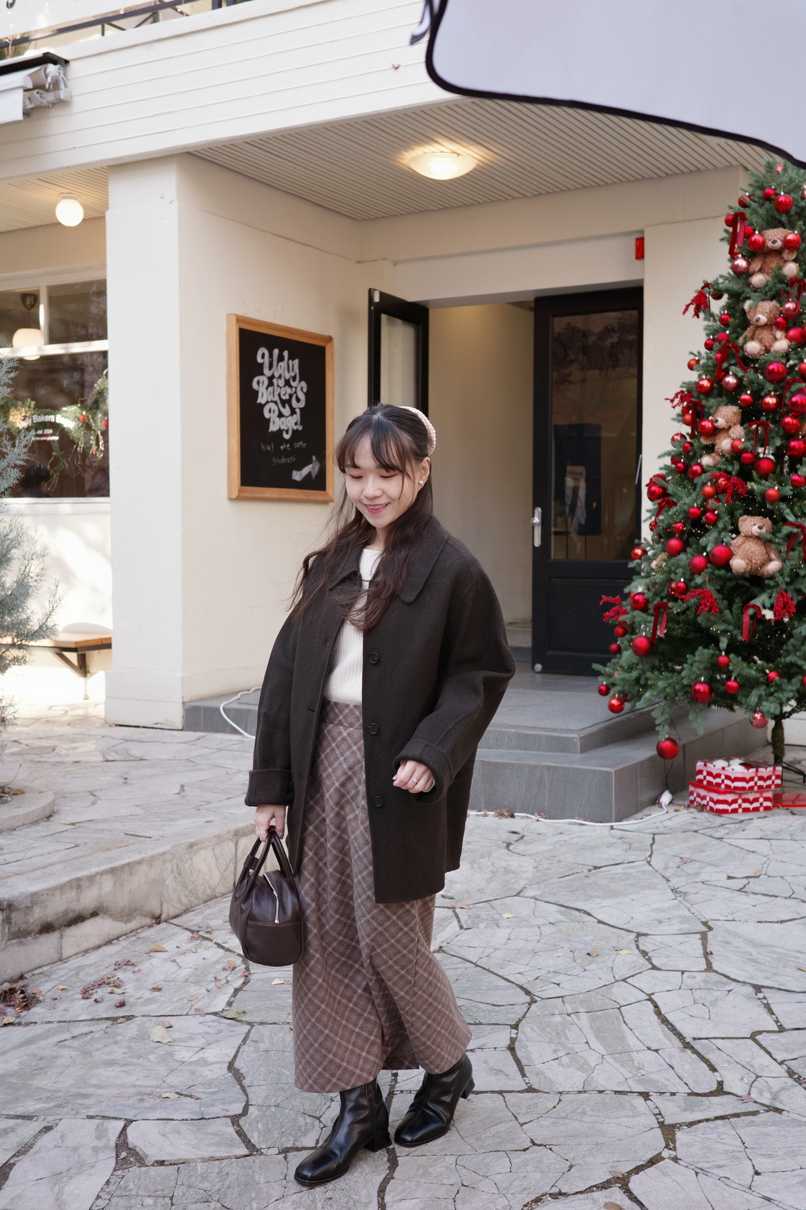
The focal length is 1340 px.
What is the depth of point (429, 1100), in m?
2.863
